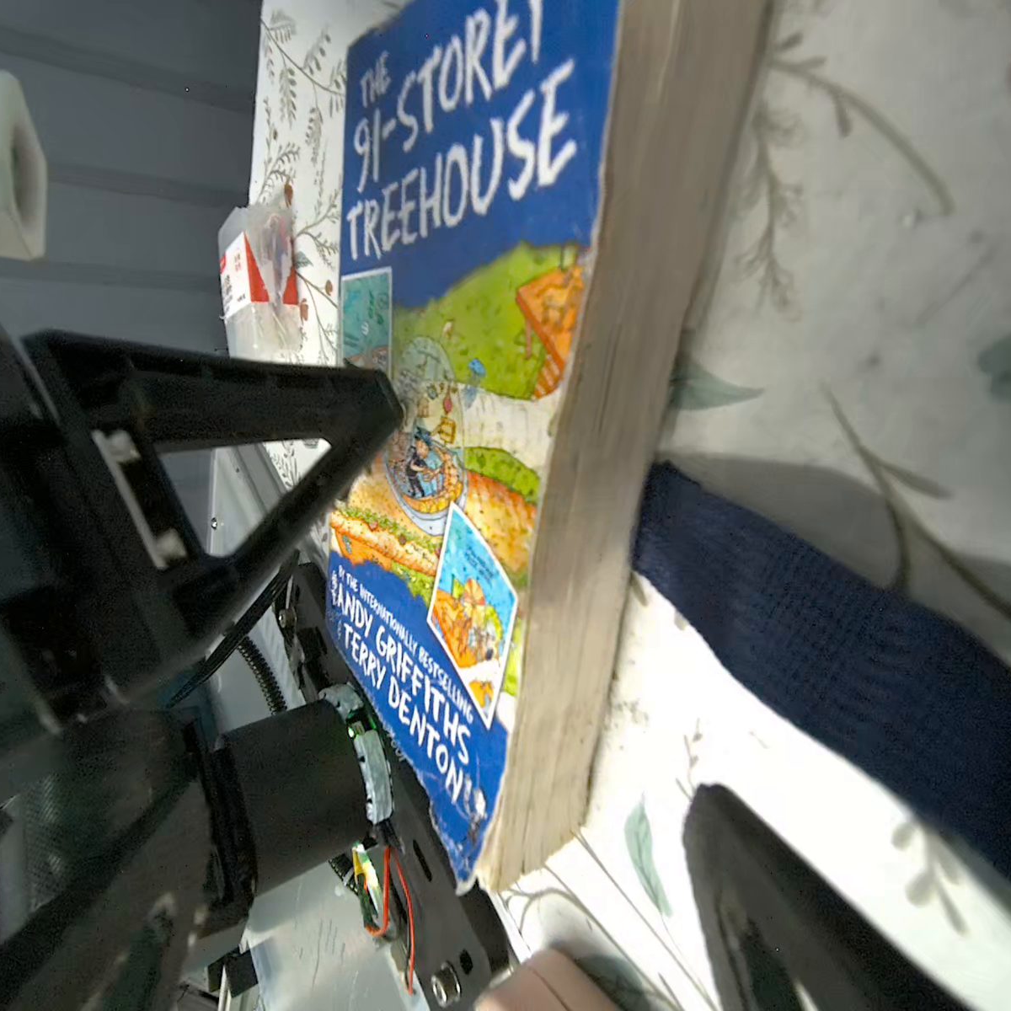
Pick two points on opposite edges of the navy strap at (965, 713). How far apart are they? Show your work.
Actual size ~ 2.6 cm
Edges: (902, 799), (1004, 661)
Size in the image = sqrt((1004 - 902)**2 + (799 - 661)**2) = 172 px
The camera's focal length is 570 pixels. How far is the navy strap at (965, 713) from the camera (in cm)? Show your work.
Distance from the camera = focal length * actual size / size in the image = 570 * 2.6 / 172 = 8.6 cm
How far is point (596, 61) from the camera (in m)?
0.09
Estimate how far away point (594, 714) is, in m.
0.14
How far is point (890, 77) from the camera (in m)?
0.09
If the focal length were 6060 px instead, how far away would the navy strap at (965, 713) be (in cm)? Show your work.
Distance from the camera = focal length * actual size / size in the image = 6060 * 2.6 / 172 = 91.6 cm
